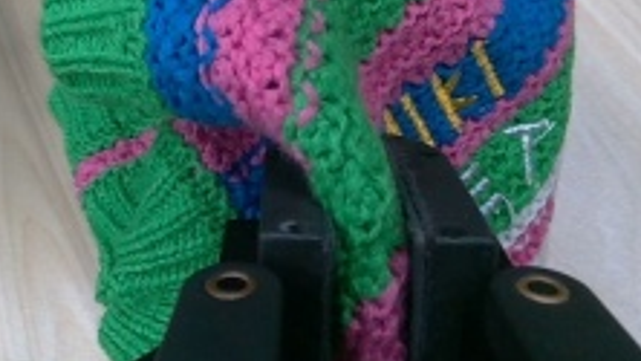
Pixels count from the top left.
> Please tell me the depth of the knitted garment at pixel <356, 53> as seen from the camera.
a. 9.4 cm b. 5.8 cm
a
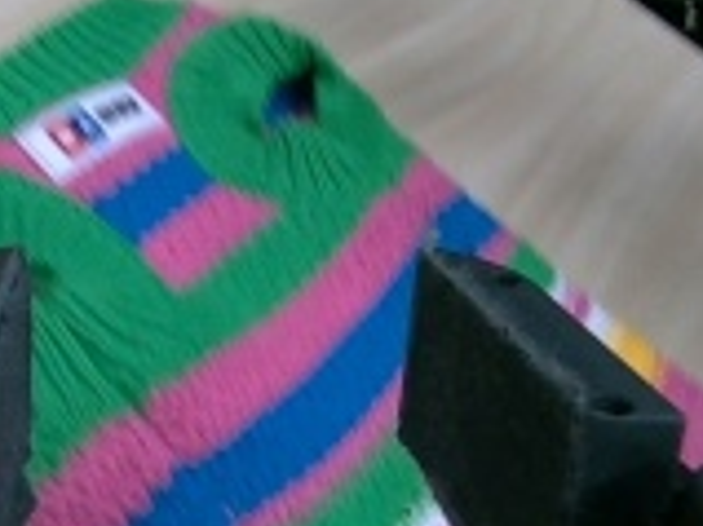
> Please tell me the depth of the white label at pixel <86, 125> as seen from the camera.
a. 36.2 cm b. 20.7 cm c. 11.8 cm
b
